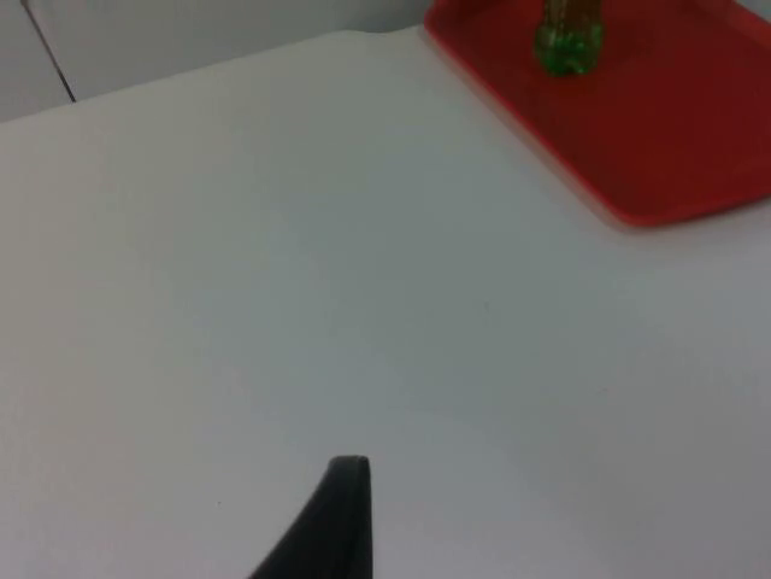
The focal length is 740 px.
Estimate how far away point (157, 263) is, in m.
0.555
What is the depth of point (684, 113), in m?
0.606
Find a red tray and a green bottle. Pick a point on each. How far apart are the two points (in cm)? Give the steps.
Red tray: pixel (663, 132), depth: about 59.4 cm
Green bottle: pixel (569, 36), depth: about 62.9 cm
Gap in the image plane: about 11.1 cm
Depth gap = 62.9 - 59.4 = 3.5 cm
Total distance = sqrt(gap in the image plane^2 + depth gap^2) = sqrt(11.1^2 + 3.5^2) = 11.6 cm
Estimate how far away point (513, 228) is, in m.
0.544
